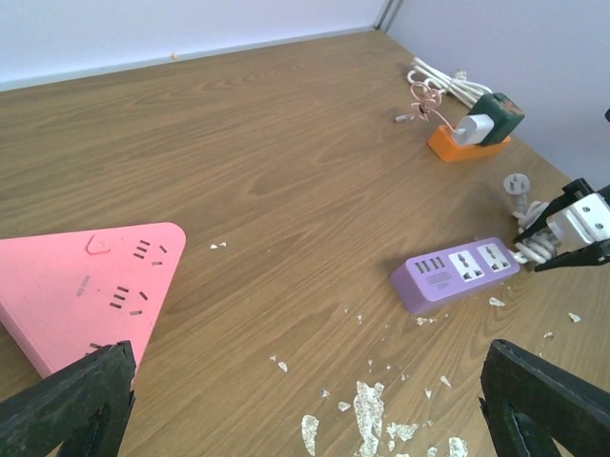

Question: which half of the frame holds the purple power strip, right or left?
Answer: right

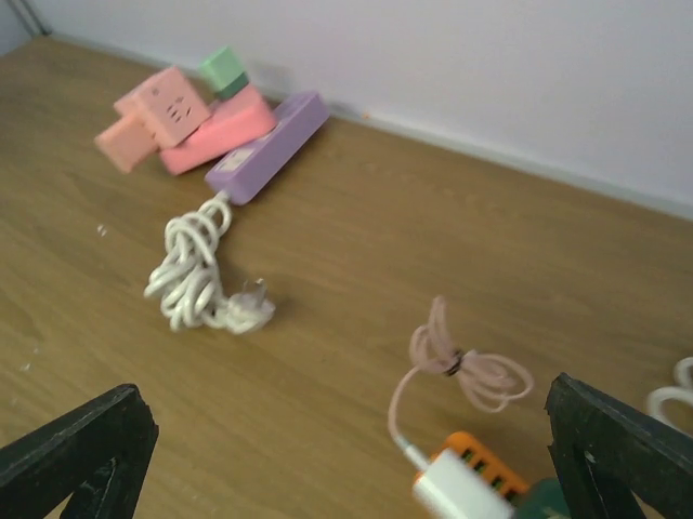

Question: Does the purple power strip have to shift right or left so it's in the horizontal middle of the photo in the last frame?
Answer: right

